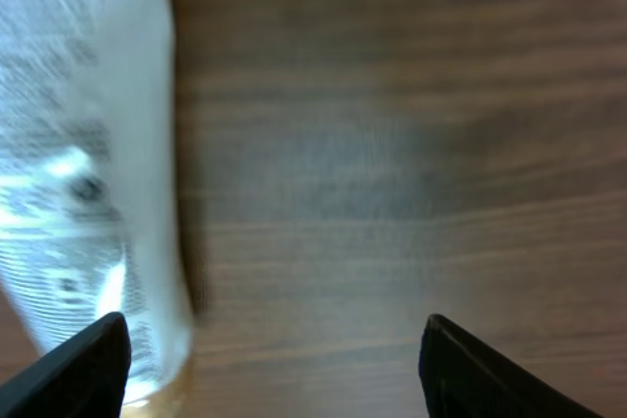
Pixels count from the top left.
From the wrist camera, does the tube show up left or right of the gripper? left
